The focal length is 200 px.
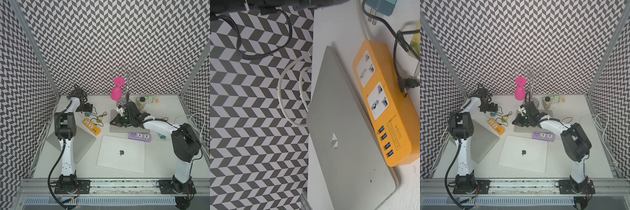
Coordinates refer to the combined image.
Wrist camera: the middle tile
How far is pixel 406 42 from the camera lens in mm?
225

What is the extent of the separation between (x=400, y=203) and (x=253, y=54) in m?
0.48

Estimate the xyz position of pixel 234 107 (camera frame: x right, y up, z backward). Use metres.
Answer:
(-0.203, -0.011, -0.572)

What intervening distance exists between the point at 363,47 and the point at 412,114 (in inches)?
4.49

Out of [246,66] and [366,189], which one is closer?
[366,189]

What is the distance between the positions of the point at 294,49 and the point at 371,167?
40.9 cm

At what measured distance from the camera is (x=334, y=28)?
15.66 inches

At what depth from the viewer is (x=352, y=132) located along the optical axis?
0.32 metres

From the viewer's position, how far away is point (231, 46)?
1.787 ft

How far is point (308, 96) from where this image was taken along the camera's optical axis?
583 millimetres

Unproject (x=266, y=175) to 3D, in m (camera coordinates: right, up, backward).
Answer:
(-0.149, -0.212, -0.640)

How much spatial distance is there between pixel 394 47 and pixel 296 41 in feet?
1.24

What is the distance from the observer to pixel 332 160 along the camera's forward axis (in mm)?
390

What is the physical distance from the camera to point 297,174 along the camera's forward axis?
0.68 meters

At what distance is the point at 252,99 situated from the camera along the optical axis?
23.01 inches

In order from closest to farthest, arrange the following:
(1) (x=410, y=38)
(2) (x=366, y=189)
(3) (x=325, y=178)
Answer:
(1) (x=410, y=38) < (2) (x=366, y=189) < (3) (x=325, y=178)

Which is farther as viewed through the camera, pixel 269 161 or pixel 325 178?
pixel 269 161

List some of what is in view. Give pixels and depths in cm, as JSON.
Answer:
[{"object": "orange power strip", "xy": [391, 103], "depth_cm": 22.1}]
